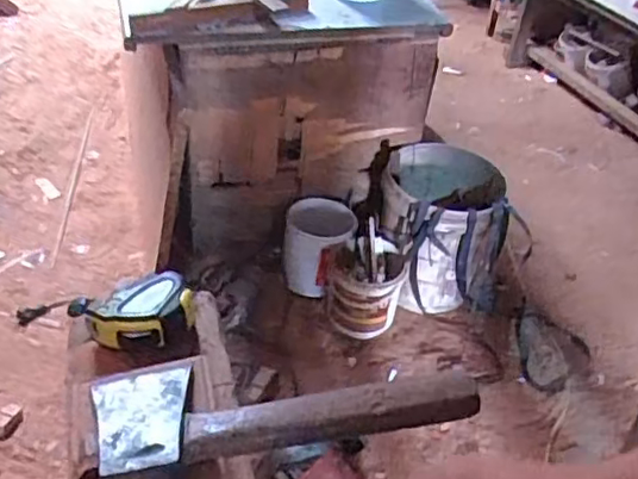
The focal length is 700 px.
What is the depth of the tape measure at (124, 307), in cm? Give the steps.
Opposite edges: (70, 317), (185, 280)
Actual size ~ 10.6 cm
Apparent size = sqrt((185 - 70)**2 + (317 - 280)**2) = 121 px
Distance from the camera = focal length * actual size / apparent size = 700 * 10.6 / 121 = 61.3 cm
